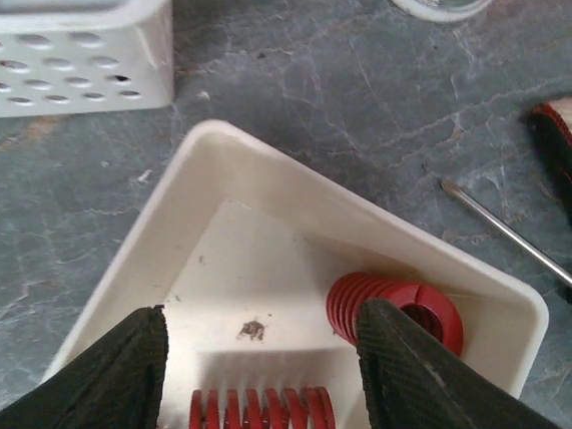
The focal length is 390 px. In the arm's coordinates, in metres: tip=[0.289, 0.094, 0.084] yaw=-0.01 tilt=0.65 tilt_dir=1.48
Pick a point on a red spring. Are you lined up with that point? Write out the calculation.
Red spring: pixel (306, 411)
Where the gripper would land if lowered vertically: (244, 297)
Error right in the image ≈ 0.022 m
Error up in the image ≈ -0.040 m
Image right, in the arm's axes = (cos(yaw), sin(yaw)) = (cos(-0.01), sin(-0.01)) = (1.000, -0.010)
Image up, in the arm's axes = (-sin(yaw), cos(yaw)) = (0.010, 1.000)
Move = error right × image right + error up × image up = 0.022 × (1.000, -0.010) + (-0.040) × (0.010, 1.000) = (0.022, -0.040) m
Goal = tip + move = (0.289, 0.094) + (0.022, -0.040) = (0.311, 0.054) m
Length of the move = √(0.022² + (-0.040)²) = 0.046 m
Lined up (within 0.02 m)? 0.046 ≥ 0.02, so no
